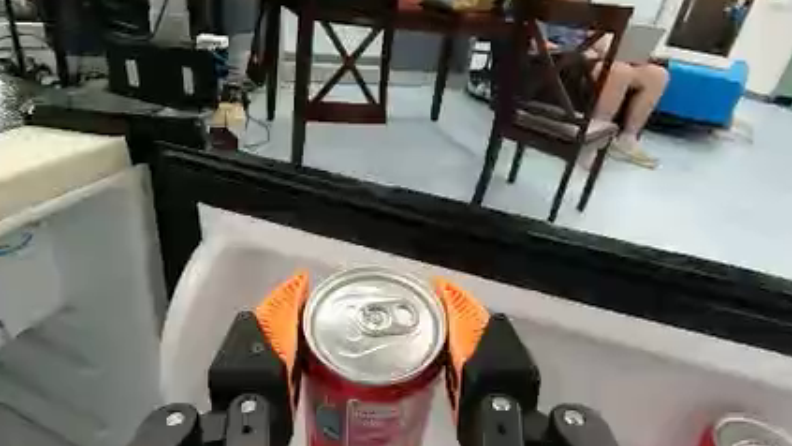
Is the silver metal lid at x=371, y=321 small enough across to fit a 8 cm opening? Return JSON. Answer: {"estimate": true}
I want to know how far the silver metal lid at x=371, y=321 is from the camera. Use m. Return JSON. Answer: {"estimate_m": 0.170}
